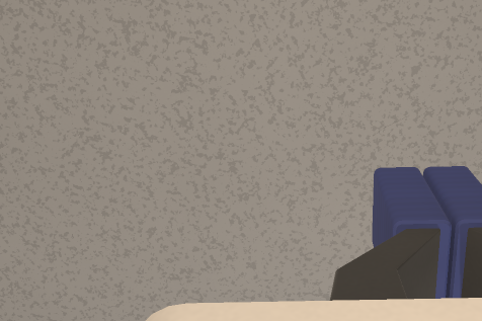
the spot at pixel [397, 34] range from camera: 217 mm
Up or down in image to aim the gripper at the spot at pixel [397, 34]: up
